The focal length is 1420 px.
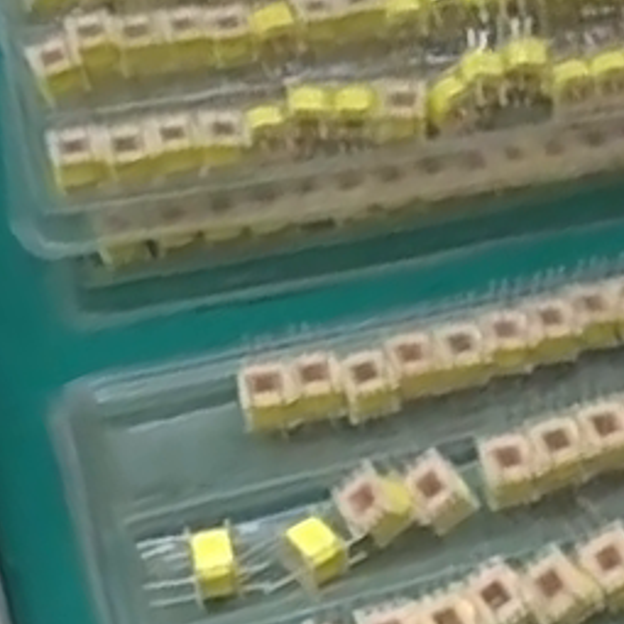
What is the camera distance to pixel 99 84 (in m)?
0.430

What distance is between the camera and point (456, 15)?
1.457 ft

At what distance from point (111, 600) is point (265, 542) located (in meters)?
0.042

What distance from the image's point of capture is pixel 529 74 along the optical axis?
422 mm

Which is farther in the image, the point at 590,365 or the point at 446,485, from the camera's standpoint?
the point at 590,365

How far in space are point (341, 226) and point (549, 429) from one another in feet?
0.340

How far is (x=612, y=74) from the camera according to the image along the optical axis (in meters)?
0.423

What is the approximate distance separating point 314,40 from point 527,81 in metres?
0.067

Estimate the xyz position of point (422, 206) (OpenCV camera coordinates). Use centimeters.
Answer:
(3.3, -3.2, 42.8)

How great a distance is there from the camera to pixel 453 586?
32.8 cm

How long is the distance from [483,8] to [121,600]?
219 mm

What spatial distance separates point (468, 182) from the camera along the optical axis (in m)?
0.432

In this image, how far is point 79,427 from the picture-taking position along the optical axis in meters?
0.374

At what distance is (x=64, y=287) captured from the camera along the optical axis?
0.417 meters

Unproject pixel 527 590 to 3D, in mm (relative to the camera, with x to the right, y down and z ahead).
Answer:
(50, 65, 329)

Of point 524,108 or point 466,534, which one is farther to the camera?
point 524,108

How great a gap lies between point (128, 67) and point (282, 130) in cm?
5.8

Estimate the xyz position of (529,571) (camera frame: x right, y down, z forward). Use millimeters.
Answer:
(51, 61, 332)

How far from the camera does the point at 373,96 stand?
0.410 meters

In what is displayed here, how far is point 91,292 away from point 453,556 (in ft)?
0.441
